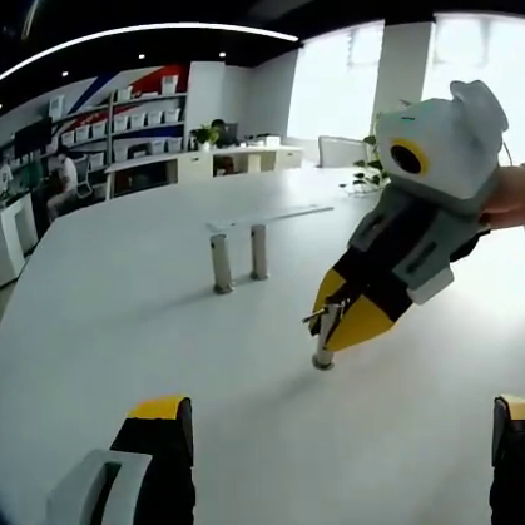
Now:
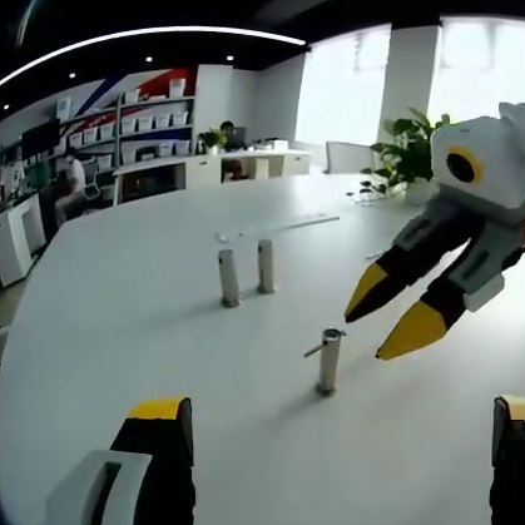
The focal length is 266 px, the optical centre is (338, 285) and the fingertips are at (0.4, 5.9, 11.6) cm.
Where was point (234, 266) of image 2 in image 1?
[227, 253]
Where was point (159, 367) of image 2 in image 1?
[152, 357]
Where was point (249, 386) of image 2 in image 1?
[244, 372]
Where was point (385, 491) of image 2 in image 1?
[385, 480]
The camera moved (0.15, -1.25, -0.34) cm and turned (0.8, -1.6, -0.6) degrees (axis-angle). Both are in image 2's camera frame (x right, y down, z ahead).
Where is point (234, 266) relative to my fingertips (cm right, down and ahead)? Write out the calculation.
Match in image 1: (227, 253)
Lens distortion: too large to triangulate
Depth ~ 28.0 cm
Right of the camera ~ -11.5 cm
Down from the camera ~ -2.0 cm
From the fingertips = (right, down, depth) - fingertips = (-11.5, -2.0, 28.0) - (0.4, 5.9, 11.6) = (-11.9, -7.9, 16.4) cm
Would closing now pinch that exact spot? no
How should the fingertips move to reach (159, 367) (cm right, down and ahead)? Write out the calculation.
Match in image 1: (152, 357)
Lens distortion: too large to triangulate
Depth ~ 20.1 cm
Right of the camera ~ -16.8 cm
Down from the camera ~ 7.8 cm
From the fingertips = (right, down, depth) - fingertips = (-16.8, 7.8, 20.1) - (0.4, 5.9, 11.6) = (-17.2, 1.9, 8.5) cm
Would closing now pinch that exact spot? no
